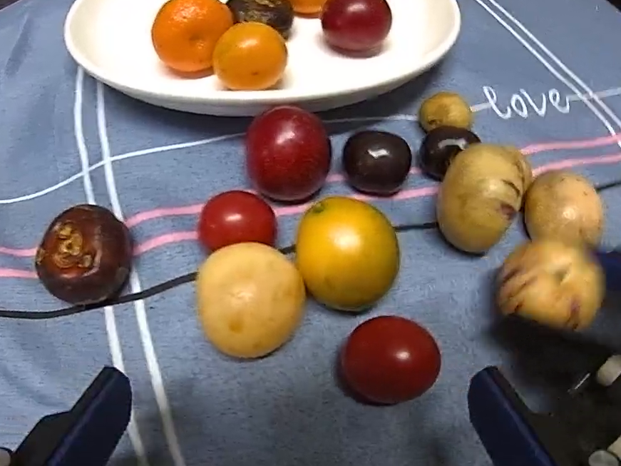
1. The red plum width?
~3.5 cm.
2. How much jaw opening does the pale yellow fruit at (250, 298) require?
~3.7 cm.
3. Report the depth value at the red plum.
~17.1 cm.
4. How far do you reckon the pale yellow fruit at (250, 298) is from the yellow tomato at (346, 252)?
~3.5 cm.
5. How wide is the yellow tomato at (346, 252) where the fingers would close on it?
~3.7 cm.
6. Quick check: width of the red tomato at (391, 359)?
~3.5 cm.
7. Depth reading at the brown fruit at (83, 253)?
~15.5 cm.
